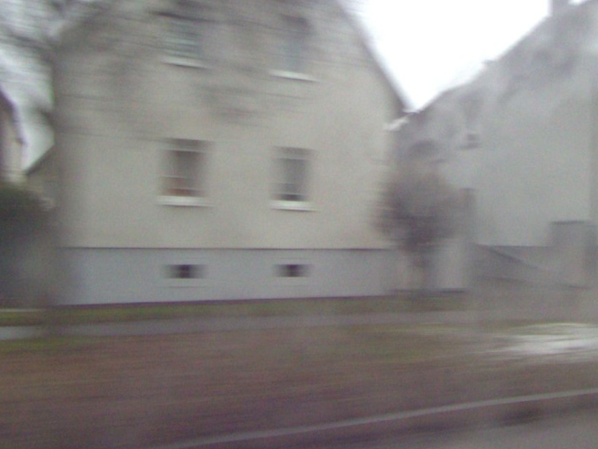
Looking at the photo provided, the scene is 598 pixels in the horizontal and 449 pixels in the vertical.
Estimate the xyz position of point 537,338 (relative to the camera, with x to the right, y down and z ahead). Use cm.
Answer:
(274, 125, 811)

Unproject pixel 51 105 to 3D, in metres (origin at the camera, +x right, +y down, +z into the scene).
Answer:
(-2.78, -1.30, 8.56)

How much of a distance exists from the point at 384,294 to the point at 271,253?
9.99 feet

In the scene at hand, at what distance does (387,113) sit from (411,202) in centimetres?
317

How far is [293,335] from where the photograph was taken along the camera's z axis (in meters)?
8.04

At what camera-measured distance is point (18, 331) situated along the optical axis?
8127 millimetres

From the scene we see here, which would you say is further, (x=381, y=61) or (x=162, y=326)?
(x=381, y=61)

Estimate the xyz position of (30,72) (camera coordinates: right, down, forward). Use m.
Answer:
(-3.01, -1.65, 8.57)

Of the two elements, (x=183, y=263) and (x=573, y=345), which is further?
(x=183, y=263)

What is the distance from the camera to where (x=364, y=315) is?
10.0 meters

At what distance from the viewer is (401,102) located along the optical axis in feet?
57.9

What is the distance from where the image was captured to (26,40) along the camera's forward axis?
8.68 meters

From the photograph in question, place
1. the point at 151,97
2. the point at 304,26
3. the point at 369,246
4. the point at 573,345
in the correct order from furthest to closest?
the point at 369,246, the point at 151,97, the point at 573,345, the point at 304,26

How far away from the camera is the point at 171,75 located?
15.4 metres

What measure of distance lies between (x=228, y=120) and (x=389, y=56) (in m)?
4.19

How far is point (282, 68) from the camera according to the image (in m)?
16.3

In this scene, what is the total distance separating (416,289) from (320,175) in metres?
3.59

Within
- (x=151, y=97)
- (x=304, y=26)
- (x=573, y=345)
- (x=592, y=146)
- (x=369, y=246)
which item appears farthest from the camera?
(x=592, y=146)

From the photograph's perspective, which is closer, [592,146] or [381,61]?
[381,61]

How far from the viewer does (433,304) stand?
12.4 m

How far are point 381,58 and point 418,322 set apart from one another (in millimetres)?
9406

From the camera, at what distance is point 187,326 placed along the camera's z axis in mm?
8487

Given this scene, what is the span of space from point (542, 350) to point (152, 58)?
415 inches
